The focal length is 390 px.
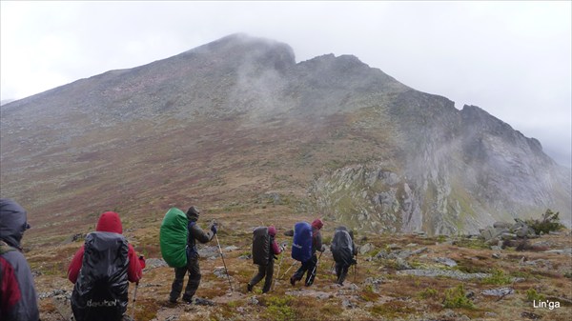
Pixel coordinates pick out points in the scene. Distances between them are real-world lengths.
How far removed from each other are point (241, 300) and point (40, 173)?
77012 millimetres

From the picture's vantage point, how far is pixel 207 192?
50406 millimetres

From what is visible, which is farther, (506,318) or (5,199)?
(506,318)

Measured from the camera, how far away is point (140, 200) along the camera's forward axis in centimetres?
5072

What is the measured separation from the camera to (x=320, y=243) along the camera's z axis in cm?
1627

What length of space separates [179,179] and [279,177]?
16082 mm

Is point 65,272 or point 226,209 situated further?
point 226,209

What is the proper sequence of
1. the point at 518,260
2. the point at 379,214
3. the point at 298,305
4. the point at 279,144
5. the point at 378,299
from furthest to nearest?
the point at 279,144 → the point at 379,214 → the point at 518,260 → the point at 378,299 → the point at 298,305

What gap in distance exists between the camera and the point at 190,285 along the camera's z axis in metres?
12.5

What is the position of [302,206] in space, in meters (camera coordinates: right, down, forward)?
(1.87, 5.12, 43.53)

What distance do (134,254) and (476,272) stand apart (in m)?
21.3

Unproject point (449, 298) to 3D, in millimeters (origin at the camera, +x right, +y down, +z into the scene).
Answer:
(6386, 5399, 15195)

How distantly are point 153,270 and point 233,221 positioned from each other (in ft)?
50.8

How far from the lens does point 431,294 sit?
16.6 meters

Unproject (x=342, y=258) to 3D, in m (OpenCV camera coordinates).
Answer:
(2.46, 4.25, 16.84)

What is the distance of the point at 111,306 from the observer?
24.0 feet

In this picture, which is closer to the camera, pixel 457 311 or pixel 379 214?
pixel 457 311

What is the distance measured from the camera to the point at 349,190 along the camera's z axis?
2143 inches

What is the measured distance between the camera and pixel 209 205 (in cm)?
4472

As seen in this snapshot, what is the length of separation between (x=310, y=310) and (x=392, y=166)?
2109 inches

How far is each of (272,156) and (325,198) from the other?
54.6 ft

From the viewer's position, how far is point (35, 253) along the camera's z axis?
29281mm

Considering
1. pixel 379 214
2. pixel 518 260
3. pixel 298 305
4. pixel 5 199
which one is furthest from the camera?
pixel 379 214
